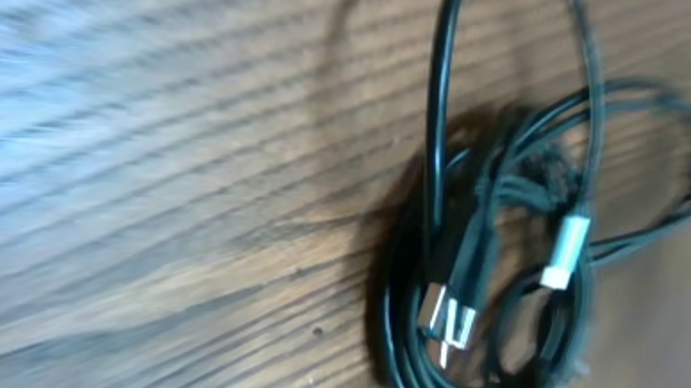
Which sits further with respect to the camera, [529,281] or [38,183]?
[529,281]

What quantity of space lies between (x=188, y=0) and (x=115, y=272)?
0.065 m

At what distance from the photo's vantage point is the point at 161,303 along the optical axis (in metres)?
0.144

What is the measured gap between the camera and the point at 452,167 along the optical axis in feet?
0.608

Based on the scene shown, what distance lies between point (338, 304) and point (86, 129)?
0.272ft

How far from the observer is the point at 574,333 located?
0.220 metres

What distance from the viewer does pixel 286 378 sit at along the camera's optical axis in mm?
167

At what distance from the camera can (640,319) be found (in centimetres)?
30.3

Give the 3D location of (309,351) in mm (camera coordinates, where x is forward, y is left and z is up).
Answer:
(171, 10, -46)

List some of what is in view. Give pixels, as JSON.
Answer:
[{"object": "cables", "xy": [499, 279]}]

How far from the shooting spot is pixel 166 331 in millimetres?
145

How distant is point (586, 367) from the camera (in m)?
0.271

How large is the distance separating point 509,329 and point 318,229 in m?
0.106

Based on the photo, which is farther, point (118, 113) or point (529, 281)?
point (529, 281)

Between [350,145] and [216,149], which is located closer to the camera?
[216,149]

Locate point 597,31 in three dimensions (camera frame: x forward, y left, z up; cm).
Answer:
(25.0, -11.2, 7.2)

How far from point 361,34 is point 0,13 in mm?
88

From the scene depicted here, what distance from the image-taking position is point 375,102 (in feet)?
0.586
